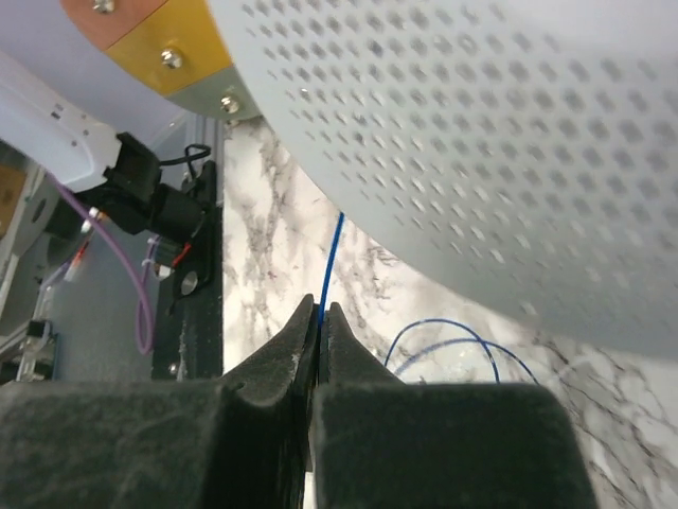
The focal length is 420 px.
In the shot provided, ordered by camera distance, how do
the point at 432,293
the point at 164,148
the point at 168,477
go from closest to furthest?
the point at 168,477 < the point at 432,293 < the point at 164,148

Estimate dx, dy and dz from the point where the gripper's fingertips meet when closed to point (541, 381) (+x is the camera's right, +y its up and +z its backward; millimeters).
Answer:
(124, -53, -94)

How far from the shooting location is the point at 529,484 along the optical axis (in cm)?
2.8

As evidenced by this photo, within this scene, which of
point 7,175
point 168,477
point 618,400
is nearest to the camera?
point 168,477

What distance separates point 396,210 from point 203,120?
654mm

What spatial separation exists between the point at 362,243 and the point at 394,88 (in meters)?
0.296

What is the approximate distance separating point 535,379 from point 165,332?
1.393 ft

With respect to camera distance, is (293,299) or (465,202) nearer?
(465,202)

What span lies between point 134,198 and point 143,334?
0.193 metres

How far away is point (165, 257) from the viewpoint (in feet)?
1.865

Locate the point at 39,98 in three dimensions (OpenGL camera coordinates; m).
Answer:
(-0.267, 0.140, -0.361)

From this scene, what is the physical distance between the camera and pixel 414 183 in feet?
0.275

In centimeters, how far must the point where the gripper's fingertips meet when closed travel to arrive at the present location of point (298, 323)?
3.3

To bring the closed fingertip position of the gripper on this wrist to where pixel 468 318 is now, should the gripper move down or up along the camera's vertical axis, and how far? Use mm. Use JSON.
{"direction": "down", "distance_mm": 22}

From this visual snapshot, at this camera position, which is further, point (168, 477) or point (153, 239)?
point (153, 239)

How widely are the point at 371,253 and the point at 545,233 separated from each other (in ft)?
0.930

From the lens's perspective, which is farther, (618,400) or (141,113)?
(141,113)

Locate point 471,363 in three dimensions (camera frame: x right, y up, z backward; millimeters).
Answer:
(85, -69, -271)

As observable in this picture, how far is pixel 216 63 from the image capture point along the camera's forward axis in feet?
1.439

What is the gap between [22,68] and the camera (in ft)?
1.172

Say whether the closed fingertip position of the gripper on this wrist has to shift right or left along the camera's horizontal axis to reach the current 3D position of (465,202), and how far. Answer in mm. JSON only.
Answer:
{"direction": "right", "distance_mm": 29}

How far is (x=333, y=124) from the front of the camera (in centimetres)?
8.7

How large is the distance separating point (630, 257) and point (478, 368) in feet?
0.712

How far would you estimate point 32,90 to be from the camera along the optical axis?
1.170 feet

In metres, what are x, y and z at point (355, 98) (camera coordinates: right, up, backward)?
(0.002, 0.030, -0.078)

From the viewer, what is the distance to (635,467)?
0.670 ft

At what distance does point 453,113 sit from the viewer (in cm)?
6.9
